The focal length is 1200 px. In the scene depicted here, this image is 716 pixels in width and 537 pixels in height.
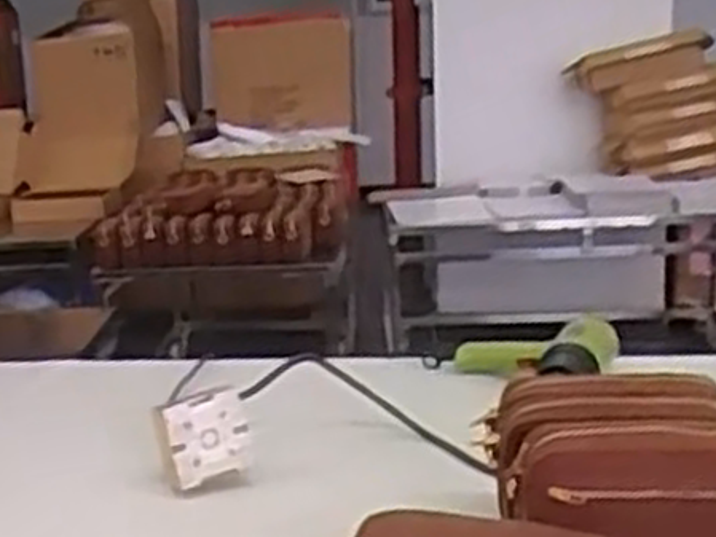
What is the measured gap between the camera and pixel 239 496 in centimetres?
114.4

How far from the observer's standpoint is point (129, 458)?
1.206 meters

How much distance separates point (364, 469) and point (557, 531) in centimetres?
31.2

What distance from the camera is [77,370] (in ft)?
5.202

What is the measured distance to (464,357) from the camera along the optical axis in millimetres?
1523

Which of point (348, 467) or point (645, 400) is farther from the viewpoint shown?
point (348, 467)

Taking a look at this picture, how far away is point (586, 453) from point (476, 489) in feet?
0.785

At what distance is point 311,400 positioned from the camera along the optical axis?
128.2 cm

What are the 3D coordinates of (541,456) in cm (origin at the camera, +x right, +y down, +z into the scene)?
(13.6, 14.5, 95.3)

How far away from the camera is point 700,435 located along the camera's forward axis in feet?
3.092

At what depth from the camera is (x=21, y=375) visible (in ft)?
5.214

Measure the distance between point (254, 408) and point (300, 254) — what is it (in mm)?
1768

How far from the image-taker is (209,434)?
115.4 cm

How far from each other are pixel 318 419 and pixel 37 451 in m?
0.306

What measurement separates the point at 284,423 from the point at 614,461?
398 millimetres

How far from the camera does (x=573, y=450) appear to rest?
3.098 ft

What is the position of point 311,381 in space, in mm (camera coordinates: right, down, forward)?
(-53, 125, 1321)

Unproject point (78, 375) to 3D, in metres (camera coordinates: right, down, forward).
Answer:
(-0.376, 0.145, 1.582)

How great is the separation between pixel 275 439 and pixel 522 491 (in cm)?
31.7
